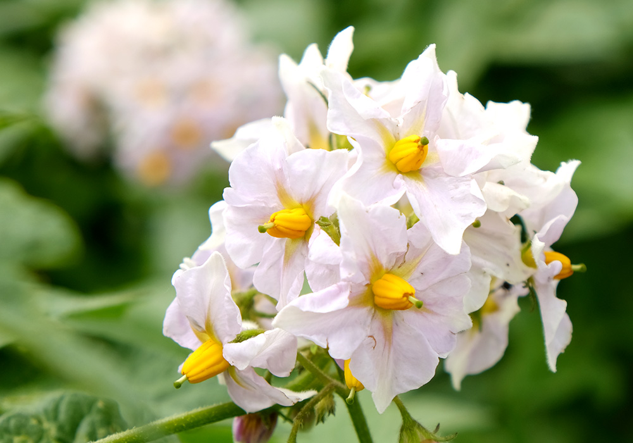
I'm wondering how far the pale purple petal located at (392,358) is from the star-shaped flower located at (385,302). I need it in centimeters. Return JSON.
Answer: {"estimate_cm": 1.0}
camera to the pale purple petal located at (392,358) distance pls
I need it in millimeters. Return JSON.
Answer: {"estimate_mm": 146}
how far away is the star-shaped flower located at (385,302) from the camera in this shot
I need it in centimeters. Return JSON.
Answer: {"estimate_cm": 14.2}
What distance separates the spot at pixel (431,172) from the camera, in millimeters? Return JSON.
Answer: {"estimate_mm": 153}
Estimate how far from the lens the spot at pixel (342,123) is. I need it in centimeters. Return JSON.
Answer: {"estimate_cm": 14.9}
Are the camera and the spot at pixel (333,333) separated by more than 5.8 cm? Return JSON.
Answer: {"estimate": true}
